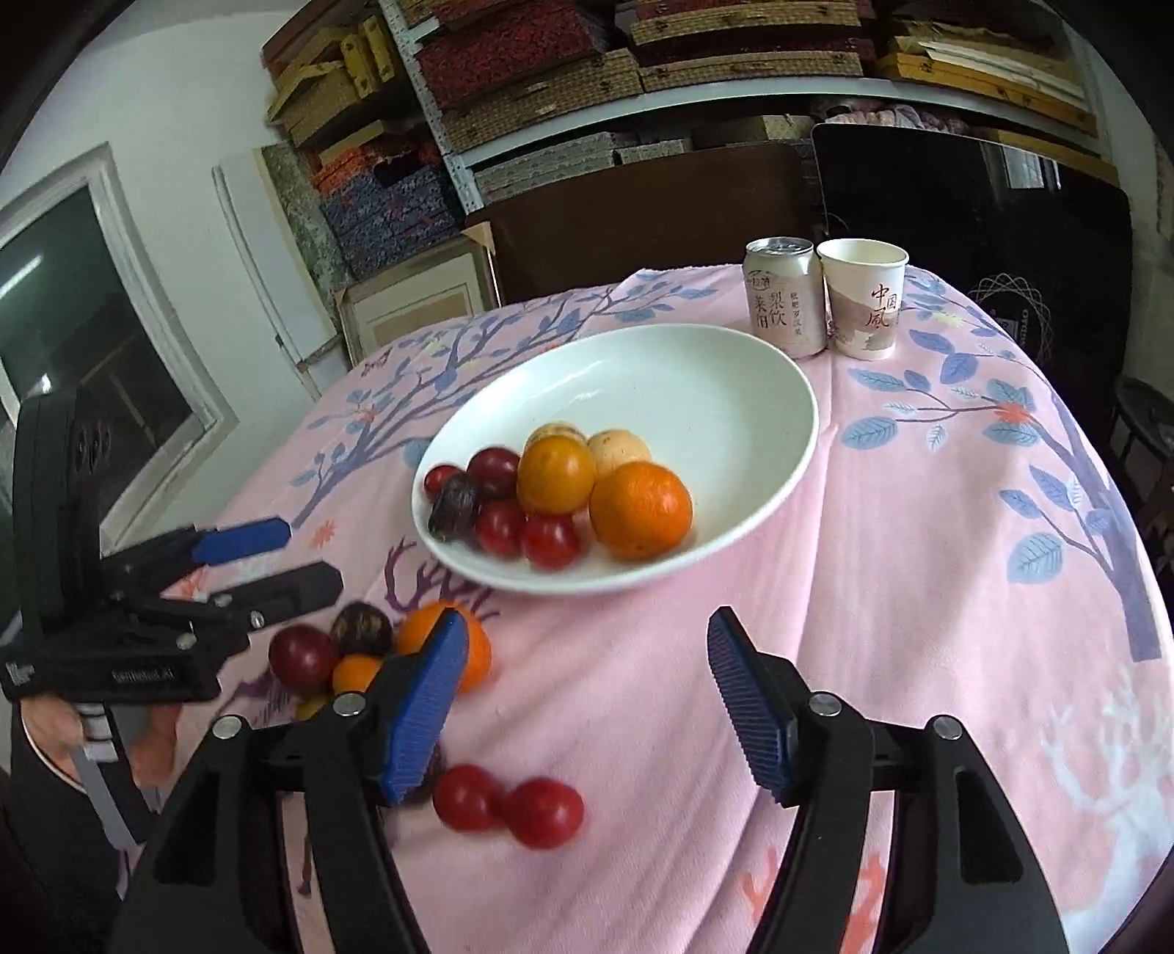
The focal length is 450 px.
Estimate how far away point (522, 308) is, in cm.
57.6
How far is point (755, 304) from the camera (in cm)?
30.9
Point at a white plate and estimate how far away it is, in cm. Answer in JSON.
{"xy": [719, 405], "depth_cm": 29.3}
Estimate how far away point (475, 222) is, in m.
1.062
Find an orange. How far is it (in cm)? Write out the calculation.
Position in the image: (642, 508)
Edge pixels: (598, 539), (682, 483)
Size in pixels = √((682 - 598)² + (539 - 483)²) = 101 px
Real size ≈ 4.6 cm
Distance = focal length · real size / size in pixels = 450 · 4.6 / 101 = 20.5 cm
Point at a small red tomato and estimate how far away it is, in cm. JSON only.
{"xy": [544, 809], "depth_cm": 13.0}
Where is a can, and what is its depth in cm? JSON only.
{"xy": [780, 269], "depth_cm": 27.3}
